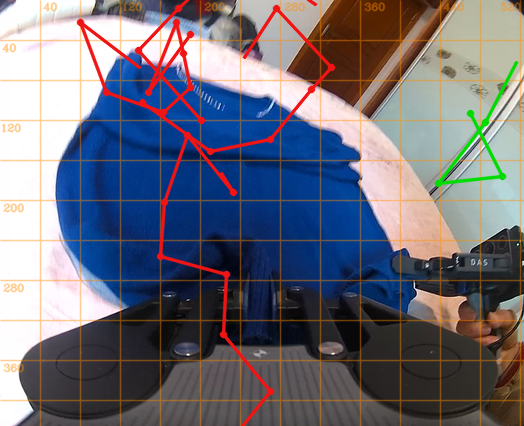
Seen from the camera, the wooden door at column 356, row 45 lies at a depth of 2013 millimetres.
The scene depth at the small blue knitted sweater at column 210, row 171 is 233 millimetres.
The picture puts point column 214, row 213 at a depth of 202 millimetres.
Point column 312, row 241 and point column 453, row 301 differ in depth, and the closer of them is point column 312, row 241.
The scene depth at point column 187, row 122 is 242 millimetres.
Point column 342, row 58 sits 2135 millimetres from the camera.
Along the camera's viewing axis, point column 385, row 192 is 462 millimetres out.
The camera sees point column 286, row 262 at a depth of 207 millimetres.
